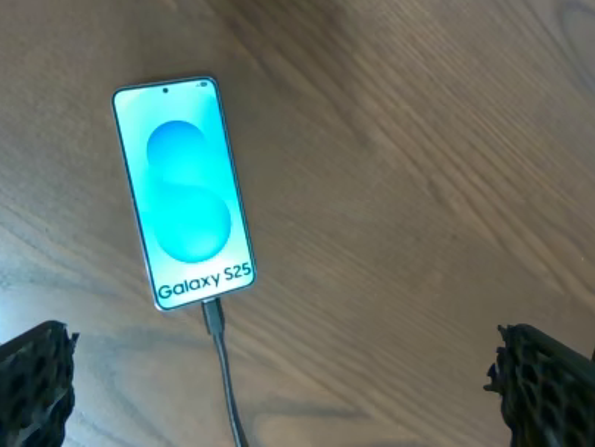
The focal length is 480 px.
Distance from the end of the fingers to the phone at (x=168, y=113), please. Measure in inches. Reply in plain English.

The phone at (x=168, y=113) sits 9.4 inches from the gripper's fingertips.

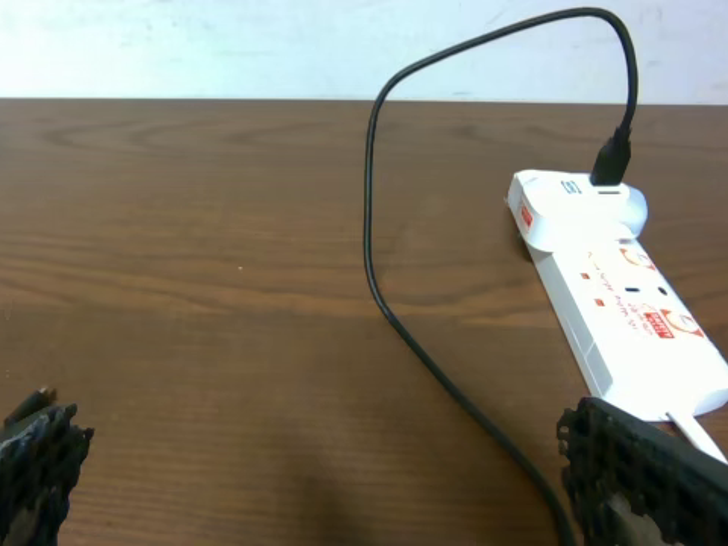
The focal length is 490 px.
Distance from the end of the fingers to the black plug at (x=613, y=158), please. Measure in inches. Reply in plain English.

The black plug at (x=613, y=158) sits 11.1 inches from the gripper's fingertips.

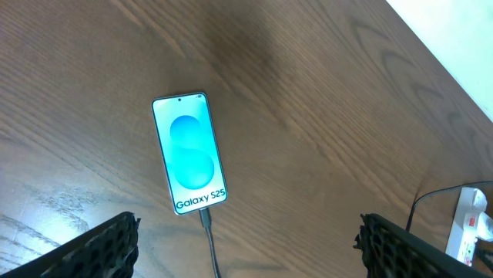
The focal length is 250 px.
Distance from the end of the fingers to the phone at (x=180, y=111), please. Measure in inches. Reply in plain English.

The phone at (x=180, y=111) sits 9.5 inches from the gripper's fingertips.

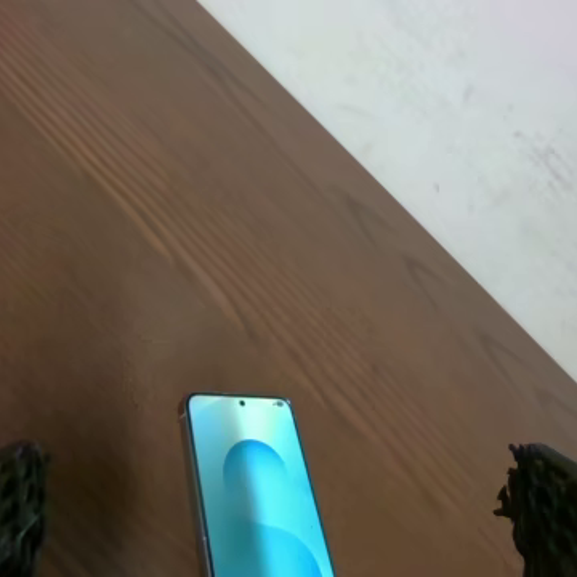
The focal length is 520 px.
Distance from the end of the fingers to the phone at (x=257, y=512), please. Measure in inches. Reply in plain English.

The phone at (x=257, y=512) sits 6.6 inches from the gripper's fingertips.

